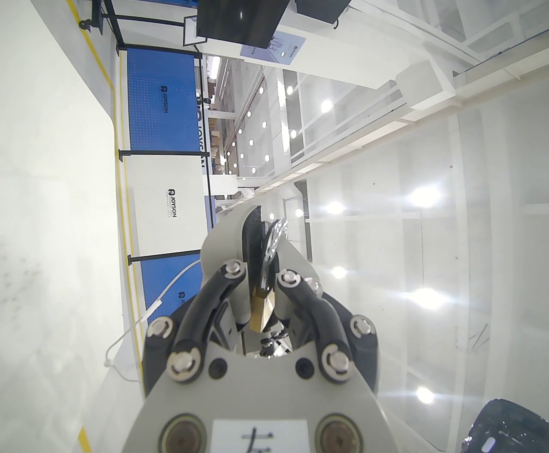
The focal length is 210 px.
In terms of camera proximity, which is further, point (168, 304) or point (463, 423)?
point (463, 423)

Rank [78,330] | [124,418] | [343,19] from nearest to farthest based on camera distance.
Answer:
[78,330], [124,418], [343,19]

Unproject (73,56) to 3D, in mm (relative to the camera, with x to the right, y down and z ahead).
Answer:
(-1529, -1345, 1436)

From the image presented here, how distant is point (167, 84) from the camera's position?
2.79 m

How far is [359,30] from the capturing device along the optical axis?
8.800 feet

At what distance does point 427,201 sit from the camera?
13.921 feet

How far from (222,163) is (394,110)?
7.25m

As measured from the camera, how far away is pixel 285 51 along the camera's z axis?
9.173 ft

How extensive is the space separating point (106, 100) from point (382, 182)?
5547mm

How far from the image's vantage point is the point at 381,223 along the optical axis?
5255mm

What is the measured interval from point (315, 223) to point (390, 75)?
4797mm

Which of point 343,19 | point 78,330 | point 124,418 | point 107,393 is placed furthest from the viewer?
point 343,19

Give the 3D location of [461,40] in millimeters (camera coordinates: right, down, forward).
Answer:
(3488, -3324, 3156)

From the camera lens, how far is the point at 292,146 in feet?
25.68

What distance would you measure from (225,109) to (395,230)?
8.41m

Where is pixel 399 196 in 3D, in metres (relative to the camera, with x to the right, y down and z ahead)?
(3.141, -0.702, 4.746)

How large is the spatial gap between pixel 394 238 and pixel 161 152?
5.29m

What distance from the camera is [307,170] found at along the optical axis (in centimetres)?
734.3

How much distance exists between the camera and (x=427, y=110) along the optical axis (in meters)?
3.67

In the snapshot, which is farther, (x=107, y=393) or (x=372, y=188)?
(x=372, y=188)

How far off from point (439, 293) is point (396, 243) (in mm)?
1371

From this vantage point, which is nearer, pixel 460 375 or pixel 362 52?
pixel 362 52

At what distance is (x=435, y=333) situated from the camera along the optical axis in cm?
437.9
